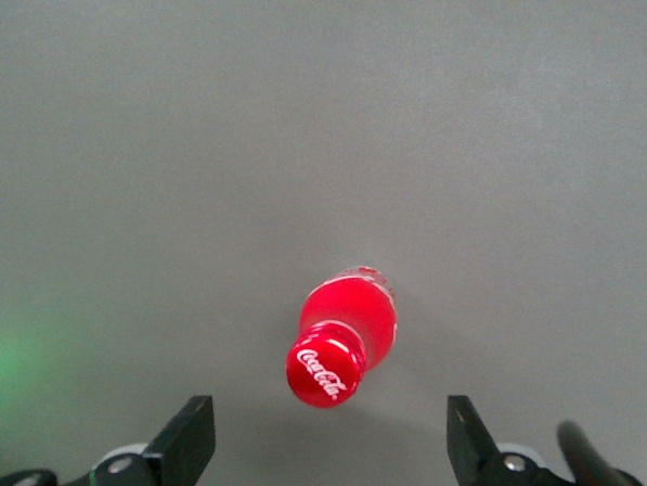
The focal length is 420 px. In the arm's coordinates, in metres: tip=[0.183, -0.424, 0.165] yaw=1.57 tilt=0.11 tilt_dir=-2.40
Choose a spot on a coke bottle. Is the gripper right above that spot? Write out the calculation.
Coke bottle: pixel (338, 347)
Going straight down, the gripper lands at: (358, 318)
Offset right in the picture: about 0.008 m, ignoring height (the point only appears left of the landing spot because of the viewpoint)
Offset up in the picture: about 0.028 m, ignoring height (the point only appears below the landing spot because of the viewpoint)
Picture right, in the arm's axes = (cos(yaw), sin(yaw)) = (cos(1.57), sin(1.57)) = (0.001, 1.000)
Picture up, in the arm's axes = (-sin(yaw), cos(yaw)) = (-1.000, 0.001)
Move = offset right * picture right + offset up * picture up = 0.008 * (0.001, 1.000) + 0.028 * (-1.000, 0.001) = (-0.028, 0.008) m
Goal = tip + move = (0.183, -0.424) + (-0.028, 0.008) = (0.155, -0.416) m
Length of the move = sqrt((-0.028)^2 + 0.008^2) = 0.029 m
Lined up (within 0.02 m)? 0.029 >= 0.02, so no
